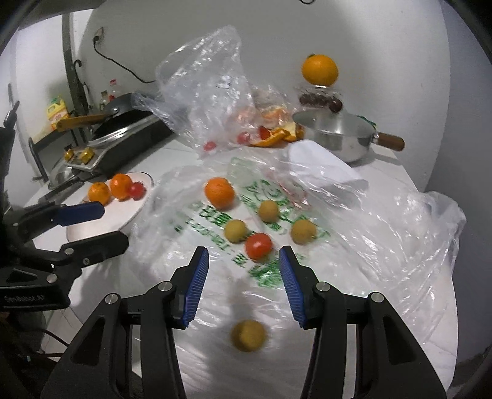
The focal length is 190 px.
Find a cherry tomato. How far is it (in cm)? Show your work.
Pixel: (258, 244)
Edge pixels: (246, 253), (269, 238)
Size in pixels = √((269 − 246)² + (253 − 238)²) = 27 px
True size ≈ 2.7 cm
Distance = focal length × true size / size in pixels = 190 × 2.7 / 27 = 19.0 cm
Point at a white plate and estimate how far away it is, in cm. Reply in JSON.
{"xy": [118, 212], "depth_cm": 26.2}
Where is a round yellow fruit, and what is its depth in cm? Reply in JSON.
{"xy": [320, 69], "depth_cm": 35.0}
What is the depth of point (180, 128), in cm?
42.1
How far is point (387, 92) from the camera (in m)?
0.392
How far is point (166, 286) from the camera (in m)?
0.075
